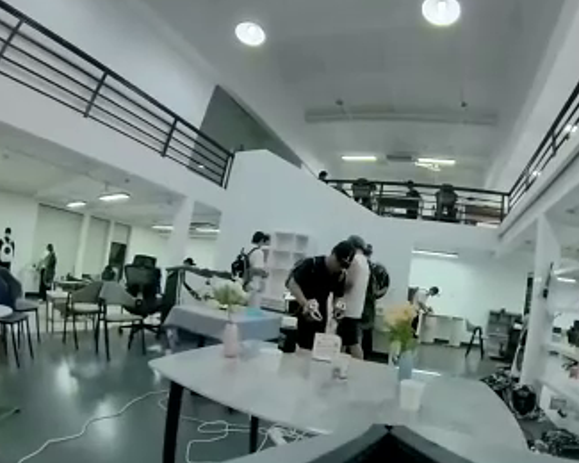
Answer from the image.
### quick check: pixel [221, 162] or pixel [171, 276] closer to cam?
pixel [171, 276]

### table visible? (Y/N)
Y.

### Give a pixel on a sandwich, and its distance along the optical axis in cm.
Not in frame.

